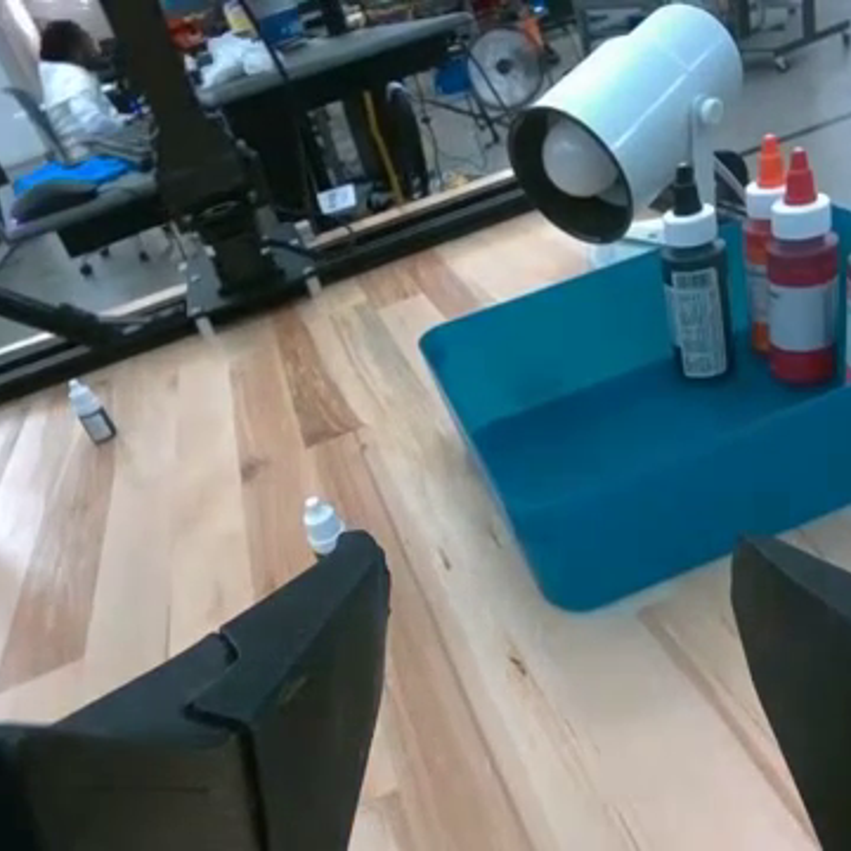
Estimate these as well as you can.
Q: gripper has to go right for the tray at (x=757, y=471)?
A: Yes.
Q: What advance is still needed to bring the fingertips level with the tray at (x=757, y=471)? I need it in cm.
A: Counting only the direction the gripper points, the tray at (x=757, y=471) is ahead of the jaw tips by 18.2 cm.
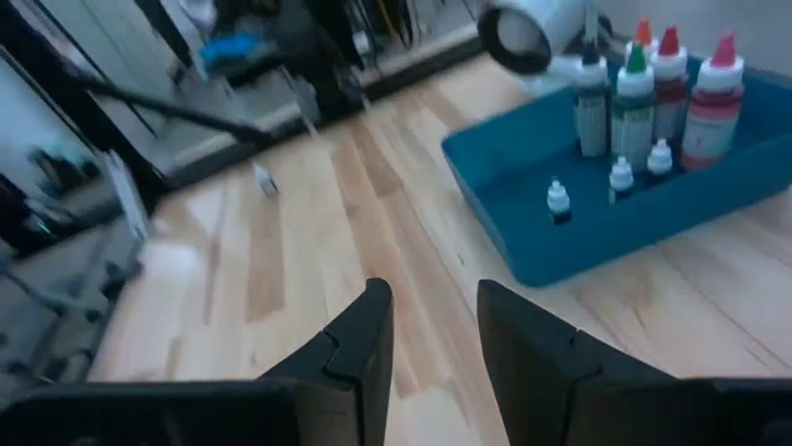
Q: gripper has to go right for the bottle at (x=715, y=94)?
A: Yes.
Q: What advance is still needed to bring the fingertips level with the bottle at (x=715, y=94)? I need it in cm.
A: Counting only the direction the gripper points, the bottle at (x=715, y=94) is ahead of the jaw tips by 22.9 cm.
